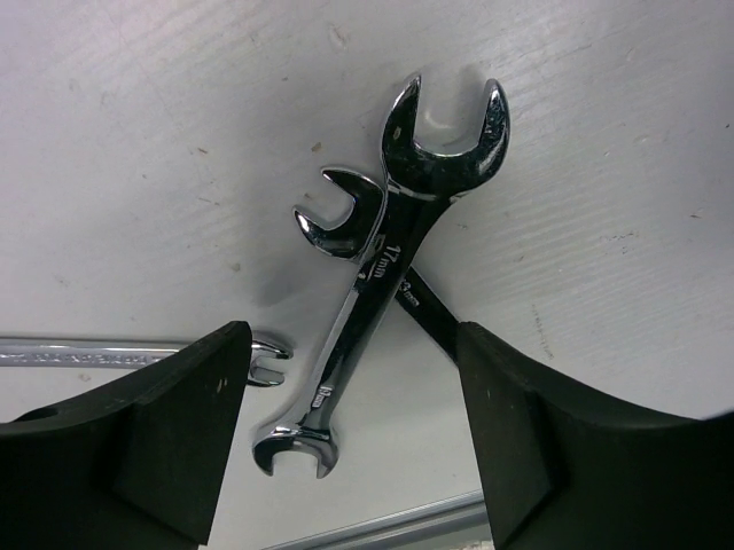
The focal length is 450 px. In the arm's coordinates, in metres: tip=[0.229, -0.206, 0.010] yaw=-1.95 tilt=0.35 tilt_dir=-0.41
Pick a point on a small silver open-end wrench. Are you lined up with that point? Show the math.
Small silver open-end wrench: pixel (18, 352)
Spot straight below the gripper: (352, 317)
Gap right in the picture ≈ -0.126 m
Gap up in the picture ≈ -0.017 m
Picture right, in the arm's axes = (cos(yaw), sin(yaw)) = (cos(-1.95), sin(-1.95)) = (-0.370, -0.929)
Picture up, in the arm's axes = (-sin(yaw), cos(yaw)) = (0.929, -0.370)
Move = gap right × picture right + gap up × picture up = -0.126 × (-0.370, -0.929) + (-0.017) × (0.929, -0.370) = (0.031, 0.123) m
Target = tip + move = (0.229, -0.206) + (0.031, 0.123) = (0.260, -0.083) m
Distance to move = √(0.031² + 0.123²) = 0.127 m
Lined up (within 0.02 m)? 0.127 ≥ 0.02, so no
